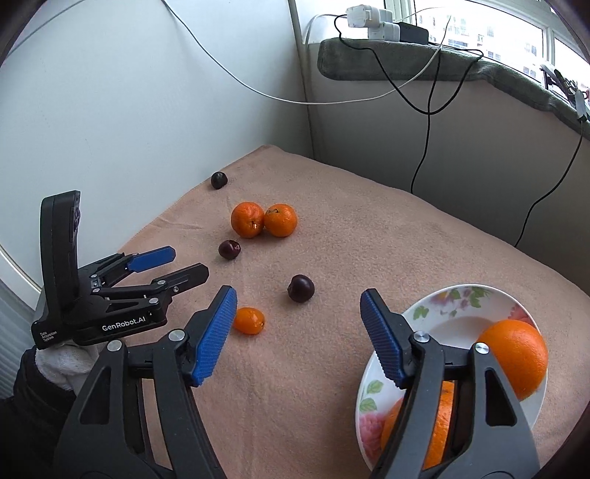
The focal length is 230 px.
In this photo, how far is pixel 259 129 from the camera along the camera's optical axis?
0.395 m

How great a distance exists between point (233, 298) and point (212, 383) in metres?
0.110

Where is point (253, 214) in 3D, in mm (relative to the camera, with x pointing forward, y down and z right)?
(250, -20, -47)

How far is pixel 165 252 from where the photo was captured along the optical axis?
8.81 inches

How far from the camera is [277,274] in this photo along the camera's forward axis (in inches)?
8.92

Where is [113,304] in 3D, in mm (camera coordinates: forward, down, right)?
(115, 50, -128)

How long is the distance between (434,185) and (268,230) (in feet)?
1.019

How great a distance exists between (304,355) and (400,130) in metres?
0.372

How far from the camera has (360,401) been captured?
0.366ft

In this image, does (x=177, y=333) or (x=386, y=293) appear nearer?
(x=177, y=333)

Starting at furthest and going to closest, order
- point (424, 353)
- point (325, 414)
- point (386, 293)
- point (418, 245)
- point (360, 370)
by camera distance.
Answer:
point (418, 245), point (386, 293), point (360, 370), point (325, 414), point (424, 353)

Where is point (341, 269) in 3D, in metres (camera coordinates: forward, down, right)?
(0.218, 0.036, 0.044)

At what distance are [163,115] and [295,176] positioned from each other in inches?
8.62

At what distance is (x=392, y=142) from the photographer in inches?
14.42

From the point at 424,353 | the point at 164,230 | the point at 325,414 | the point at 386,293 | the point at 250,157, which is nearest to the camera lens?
the point at 424,353

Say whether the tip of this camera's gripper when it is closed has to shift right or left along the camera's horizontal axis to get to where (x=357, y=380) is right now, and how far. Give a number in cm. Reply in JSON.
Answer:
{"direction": "right", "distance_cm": 4.7}

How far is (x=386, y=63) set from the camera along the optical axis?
271 mm

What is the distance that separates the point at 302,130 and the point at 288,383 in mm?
486

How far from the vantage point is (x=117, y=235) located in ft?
0.872

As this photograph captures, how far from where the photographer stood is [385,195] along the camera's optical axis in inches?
10.84

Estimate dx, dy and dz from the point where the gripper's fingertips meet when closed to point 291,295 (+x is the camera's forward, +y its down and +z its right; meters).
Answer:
(0.069, 0.019, -0.005)

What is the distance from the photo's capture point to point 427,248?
21.4 centimetres

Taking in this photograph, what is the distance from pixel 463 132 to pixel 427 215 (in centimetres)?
17.0

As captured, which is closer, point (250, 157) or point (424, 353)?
point (424, 353)

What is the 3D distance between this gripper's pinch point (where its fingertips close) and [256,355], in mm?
87

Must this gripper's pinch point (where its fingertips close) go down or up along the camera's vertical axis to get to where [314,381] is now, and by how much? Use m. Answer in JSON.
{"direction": "down", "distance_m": 0.080}

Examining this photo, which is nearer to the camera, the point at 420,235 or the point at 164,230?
the point at 420,235
